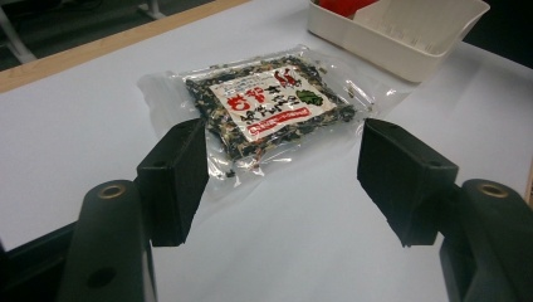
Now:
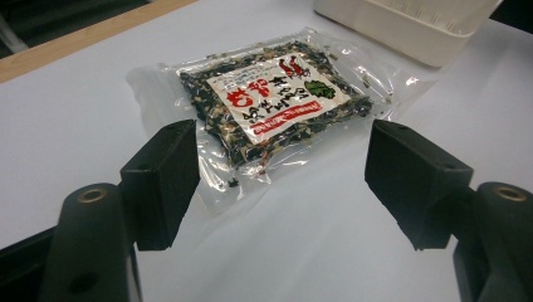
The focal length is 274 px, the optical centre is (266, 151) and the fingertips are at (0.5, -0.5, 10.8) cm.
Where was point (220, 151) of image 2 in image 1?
[220, 147]
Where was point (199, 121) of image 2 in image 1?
[205, 121]
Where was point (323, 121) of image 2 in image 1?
[311, 124]
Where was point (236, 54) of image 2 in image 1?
[237, 65]
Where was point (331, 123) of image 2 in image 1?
[318, 127]
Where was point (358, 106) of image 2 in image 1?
[343, 112]
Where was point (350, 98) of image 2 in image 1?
[335, 106]
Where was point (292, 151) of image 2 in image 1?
[282, 149]
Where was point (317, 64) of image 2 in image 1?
[308, 76]
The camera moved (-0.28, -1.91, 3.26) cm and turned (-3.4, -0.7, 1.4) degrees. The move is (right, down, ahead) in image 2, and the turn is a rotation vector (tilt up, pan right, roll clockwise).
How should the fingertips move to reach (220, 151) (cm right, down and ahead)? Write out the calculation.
Match in image 1: (220, 147)
Lens distortion: small
Without the rotation = (220, 147) rotated by (3.4, 0.7, -1.4) degrees = (223, 132)
Disparity in y = 132 - 151 = -19 px
Pixels from centre = 132 - 151 = -19 px
Depth = (focal length * move down - pixels from centre * move ahead) / disparity = (274 * (-1.91) - (-19) * 3.26) / (-19) = (-523.34 - (-61.94)) / (-19) = -461.4 / (-19) = 24.3 cm
Right of the camera = (x - centre x) * depth / focal length = (220 - 266) * 24.3 / 274 = -4.1 cm
Down from the camera = (y - centre y) * depth / focal length = (151 - 151) * 24.3 / 274 = 0.0 cm
From the fingertips = (right, down, depth) - fingertips = (-4.1, 0.0, 24.3) - (0.5, -0.5, 10.8) = (-4.6, 0.5, 13.5) cm
Between the fingers? no
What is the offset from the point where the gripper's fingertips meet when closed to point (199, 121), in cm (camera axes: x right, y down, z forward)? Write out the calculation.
Match in image 1: (205, 121)
Lens distortion: small
Without the rotation = (205, 121) rotated by (3.4, 0.7, -1.4) degrees = (207, 106)
Disparity in y = 106 - 121 = -15 px
Pixels from centre = 106 - 151 = -45 px
Depth = (focal length * move down - pixels from centre * move ahead) / disparity = (274 * (-1.91) - (-45) * 3.26) / (-15) = (-523.34 - (-146.7)) / (-15) = -376.64 / (-15) = 25.1 cm
Right of the camera = (x - centre x) * depth / focal length = (199 - 266) * 25.1 / 274 = -6.1 cm
Down from the camera = (y - centre y) * depth / focal length = (121 - 151) * 25.1 / 274 = -2.7 cm
From the fingertips = (right, down, depth) - fingertips = (-6.1, -2.7, 25.1) - (0.5, -0.5, 10.8) = (-6.6, -2.2, 14.3) cm
Between the fingers? no
